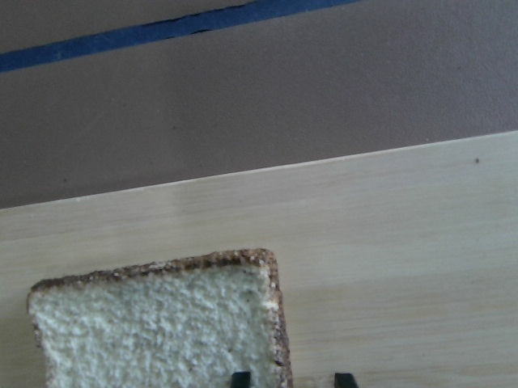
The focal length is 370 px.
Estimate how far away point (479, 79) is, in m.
0.171
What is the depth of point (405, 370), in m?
0.157
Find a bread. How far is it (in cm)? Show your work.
Position in the image: (188, 322)
Opposite edges: (38, 342), (283, 317)
Size in the image = √((283 - 38)² + (342 - 317)²) = 246 px
Physical size ≈ 10.8 cm
Depth = focal length · physical size / size in the image = 370 · 10.8 / 246 = 16.2 cm
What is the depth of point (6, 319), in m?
0.180
